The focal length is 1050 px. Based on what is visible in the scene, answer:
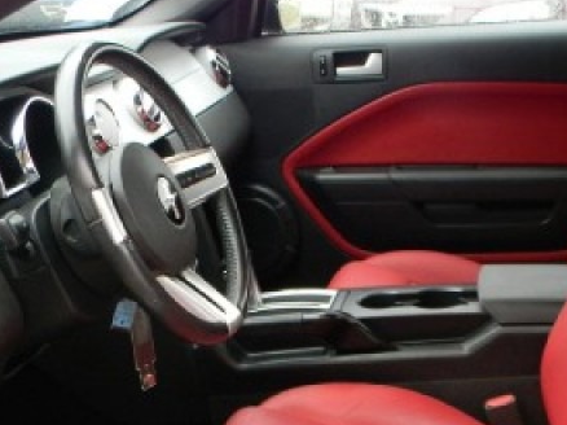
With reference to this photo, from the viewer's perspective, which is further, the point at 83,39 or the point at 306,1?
the point at 306,1

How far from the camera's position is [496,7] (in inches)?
108

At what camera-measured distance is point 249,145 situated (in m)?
2.85

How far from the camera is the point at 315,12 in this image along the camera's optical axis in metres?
2.81

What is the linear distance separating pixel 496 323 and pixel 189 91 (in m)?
0.95

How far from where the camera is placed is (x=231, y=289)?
1848 mm

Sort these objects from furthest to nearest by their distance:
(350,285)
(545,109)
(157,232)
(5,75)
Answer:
(545,109), (350,285), (5,75), (157,232)

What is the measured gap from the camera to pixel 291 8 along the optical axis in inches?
112

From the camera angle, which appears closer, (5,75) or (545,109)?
(5,75)

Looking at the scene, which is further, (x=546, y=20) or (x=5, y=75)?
(x=546, y=20)

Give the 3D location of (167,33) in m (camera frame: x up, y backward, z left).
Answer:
(0.41, -2.51, 0.26)

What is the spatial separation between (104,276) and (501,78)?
56.1 inches

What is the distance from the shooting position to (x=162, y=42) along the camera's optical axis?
8.17ft

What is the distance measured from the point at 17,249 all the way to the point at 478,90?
4.84 feet

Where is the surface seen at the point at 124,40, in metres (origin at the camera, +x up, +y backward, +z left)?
(0.37, -2.35, 0.34)

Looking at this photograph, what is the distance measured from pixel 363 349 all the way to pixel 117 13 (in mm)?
1106

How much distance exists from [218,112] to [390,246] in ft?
1.99

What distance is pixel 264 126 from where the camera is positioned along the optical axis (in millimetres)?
2830

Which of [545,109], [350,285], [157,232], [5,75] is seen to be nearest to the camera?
[157,232]

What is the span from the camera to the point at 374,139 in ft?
9.16

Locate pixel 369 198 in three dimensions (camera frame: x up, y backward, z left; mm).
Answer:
(35, -2803, -230)

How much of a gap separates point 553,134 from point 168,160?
130 cm

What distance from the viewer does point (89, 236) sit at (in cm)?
155
